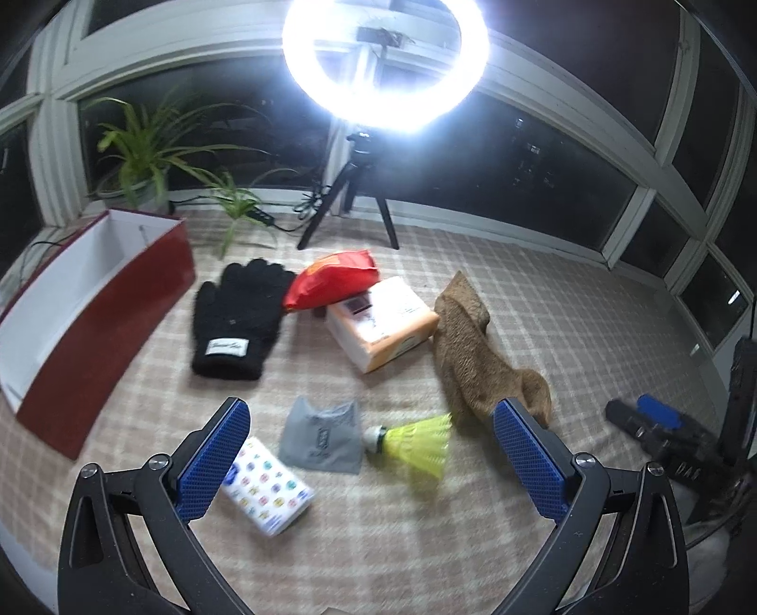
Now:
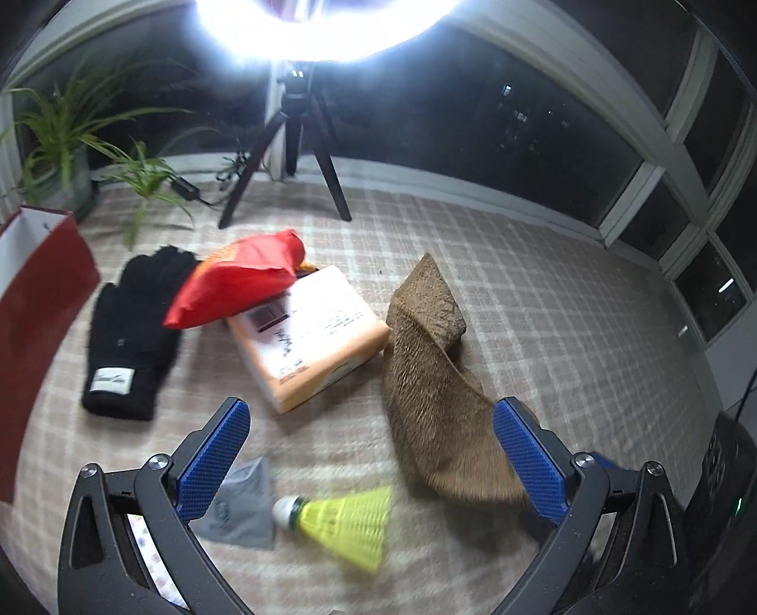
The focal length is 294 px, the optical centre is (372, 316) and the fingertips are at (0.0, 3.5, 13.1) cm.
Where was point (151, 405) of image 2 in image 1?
[260, 368]
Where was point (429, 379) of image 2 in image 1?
[469, 340]
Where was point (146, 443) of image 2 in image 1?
[252, 397]
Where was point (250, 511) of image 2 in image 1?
[346, 438]
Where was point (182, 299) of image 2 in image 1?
[300, 287]
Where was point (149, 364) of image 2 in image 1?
[260, 337]
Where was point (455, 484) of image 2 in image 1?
[491, 413]
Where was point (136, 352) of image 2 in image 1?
[248, 328]
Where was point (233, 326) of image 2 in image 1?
[332, 311]
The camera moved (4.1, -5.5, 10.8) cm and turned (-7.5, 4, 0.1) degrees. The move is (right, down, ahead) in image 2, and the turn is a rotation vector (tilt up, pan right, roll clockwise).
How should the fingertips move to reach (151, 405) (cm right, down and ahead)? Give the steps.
Match in image 1: (260, 368)
Lens distortion: too large to triangulate
Estimated depth ~ 17.3 cm
Right of the camera ~ -17.2 cm
Down from the camera ~ 6.9 cm
Offset = (right, down, depth) - fingertips = (-17.2, 6.9, 17.3) - (0.0, 3.5, 13.1) = (-17.2, 3.4, 4.2) cm
If I closed now, would that point be between the fingertips? no
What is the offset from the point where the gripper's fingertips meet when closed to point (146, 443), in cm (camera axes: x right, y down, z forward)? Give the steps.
Match in image 1: (252, 397)
Lens distortion: too large to triangulate
Estimated depth ~ 16.5 cm
Right of the camera ~ -17.9 cm
Down from the camera ~ 10.1 cm
Offset = (right, down, depth) - fingertips = (-17.9, 10.1, 16.5) - (0.0, 3.5, 13.1) = (-17.9, 6.6, 3.4) cm
If I closed now, would that point be between the fingertips? no
